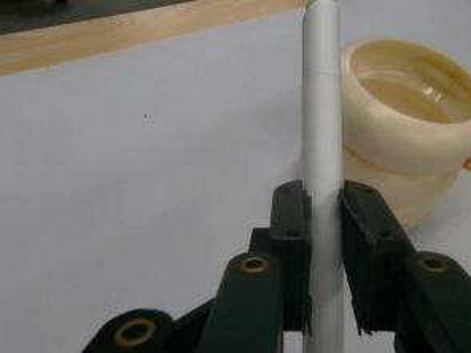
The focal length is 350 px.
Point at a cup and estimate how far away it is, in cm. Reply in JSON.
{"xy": [411, 135], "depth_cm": 17.0}
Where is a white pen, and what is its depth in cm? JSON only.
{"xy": [322, 143], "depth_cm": 9.8}
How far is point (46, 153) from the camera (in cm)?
24.1
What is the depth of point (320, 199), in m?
0.097
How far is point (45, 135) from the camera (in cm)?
25.0
